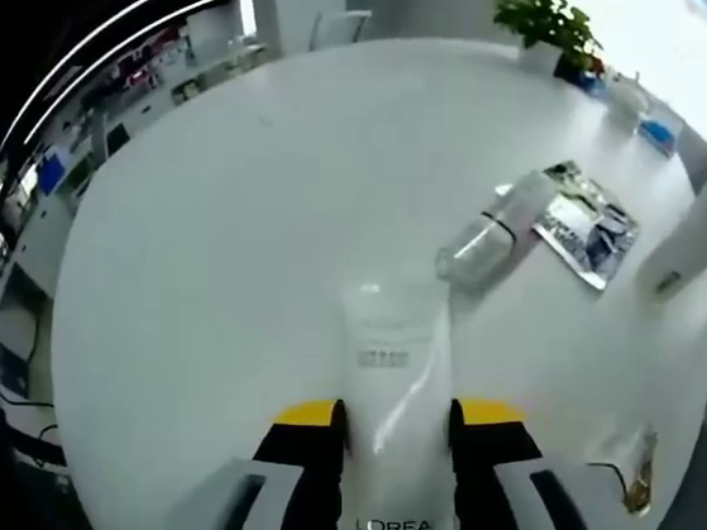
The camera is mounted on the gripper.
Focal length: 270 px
(1) the depth at the surface at (436, 187) (centimeters)?
Solution: around 20.2 centimetres
(2) What's the distance from my viewpoint to the surface at (467, 356) (centimeters)?
Solution: around 12.6 centimetres
(3) is the surface at (619, 308) further away than 5.3 centimetres from cam
Solution: yes
